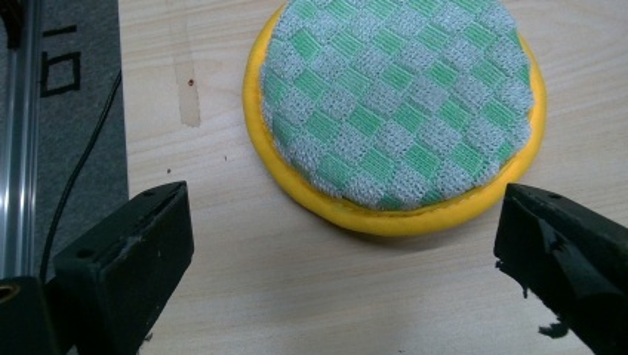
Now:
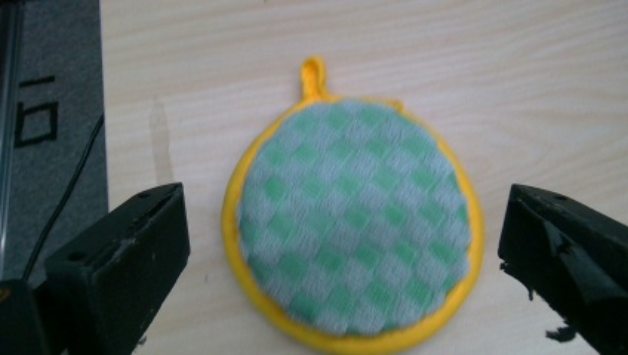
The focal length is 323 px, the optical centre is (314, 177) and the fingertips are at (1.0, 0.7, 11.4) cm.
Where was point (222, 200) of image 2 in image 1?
[244, 70]
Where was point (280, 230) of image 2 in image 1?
[309, 89]
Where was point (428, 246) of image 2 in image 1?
[483, 108]
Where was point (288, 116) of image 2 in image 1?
out of view
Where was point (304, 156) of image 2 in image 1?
[338, 11]
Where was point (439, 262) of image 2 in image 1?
[494, 127]
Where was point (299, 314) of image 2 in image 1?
[328, 181]
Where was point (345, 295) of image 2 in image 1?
[383, 158]
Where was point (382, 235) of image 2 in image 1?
[428, 96]
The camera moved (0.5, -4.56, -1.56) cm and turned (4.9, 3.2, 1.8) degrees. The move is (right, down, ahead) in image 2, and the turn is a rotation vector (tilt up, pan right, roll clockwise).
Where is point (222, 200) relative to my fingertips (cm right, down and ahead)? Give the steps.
Match in image 1: (244, 70)
Lens distortion: small
Without the rotation = (244, 70) rotated by (-4.9, -3.2, -1.8) degrees = (224, 101)
Parallax in y = 101 - 200 = -99 px
Pixels from centre = 101 - 177 = -76 px
Depth = (focal length × move down - pixels from centre × move ahead) / parallax = (323 × (-4.56) - (-76) × (-1.56)) / (-99) = (-1472.88 - 118.56) / (-99) = -1591.44 / (-99) = 16.1 cm
Right of the camera = (x - centre x) × depth / focal length = (222 - 314) × 16.1 / 323 = -4.6 cm
Down from the camera = (y - centre y) × depth / focal length = (200 - 177) × 16.1 / 323 = 1.1 cm
Offset = (right, down, depth) - fingertips = (-4.6, 1.1, 16.1) - (1.0, 0.7, 11.4) = (-5.6, 0.4, 4.7) cm
Between the fingers? no
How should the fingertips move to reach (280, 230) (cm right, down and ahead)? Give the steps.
Match in image 1: (309, 89)
Lens distortion: small
Without the rotation = (309, 89) rotated by (-4.9, -3.2, -1.8) degrees = (289, 118)
Parallax in y = 118 - 230 = -112 px
Pixels from centre = 118 - 177 = -59 px
Depth = (focal length × move down - pixels from centre × move ahead) / parallax = (323 × (-4.56) - (-59) × (-1.56)) / (-112) = (-1472.88 - 92.04) / (-112) = -1564.92 / (-112) = 14.0 cm
Right of the camera = (x - centre x) × depth / focal length = (280 - 314) × 14.0 / 323 = -1.5 cm
Down from the camera = (y - centre y) × depth / focal length = (230 - 177) × 14.0 / 323 = 2.3 cm
Offset = (right, down, depth) - fingertips = (-1.5, 2.3, 14.0) - (1.0, 0.7, 11.4) = (-2.5, 1.6, 2.6) cm
Between the fingers? no
